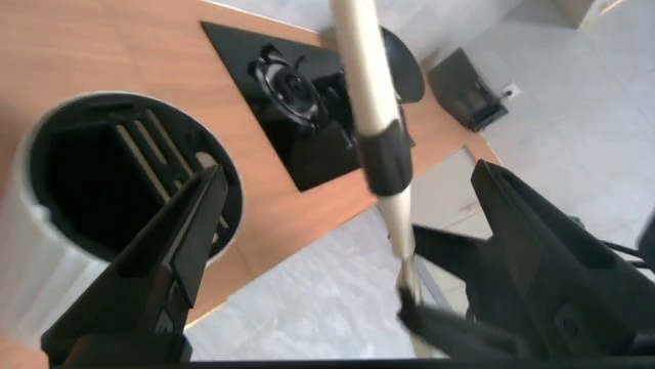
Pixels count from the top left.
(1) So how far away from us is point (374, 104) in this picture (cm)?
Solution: Approximately 11.5 cm
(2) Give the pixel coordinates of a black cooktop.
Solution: (292, 97)
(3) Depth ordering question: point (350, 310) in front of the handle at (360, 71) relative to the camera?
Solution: No
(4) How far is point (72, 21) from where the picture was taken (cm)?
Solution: Approximately 47.1 cm
